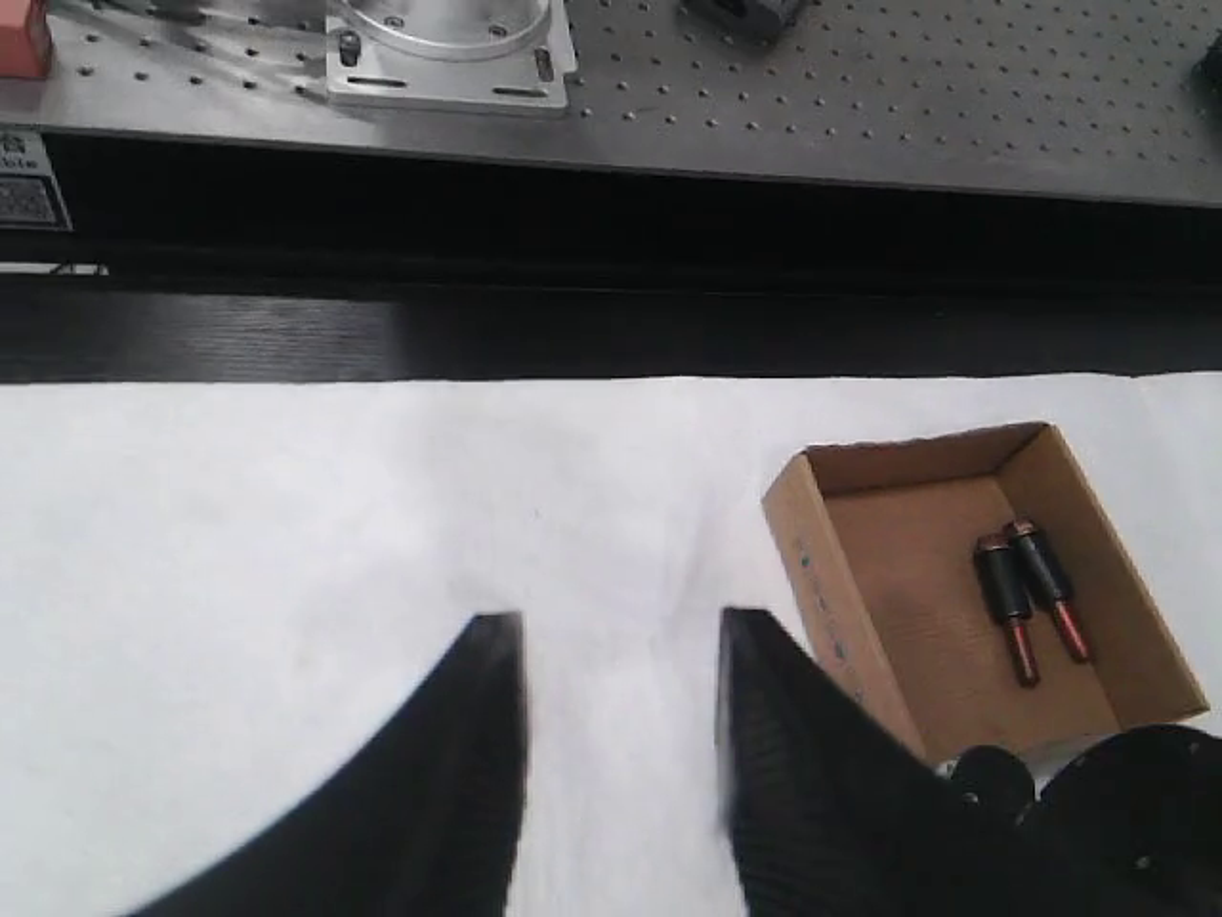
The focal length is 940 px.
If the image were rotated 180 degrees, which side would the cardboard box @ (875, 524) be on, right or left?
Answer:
left
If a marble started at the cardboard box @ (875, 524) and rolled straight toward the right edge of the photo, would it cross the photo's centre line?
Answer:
no
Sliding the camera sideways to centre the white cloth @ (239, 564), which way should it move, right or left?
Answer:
left
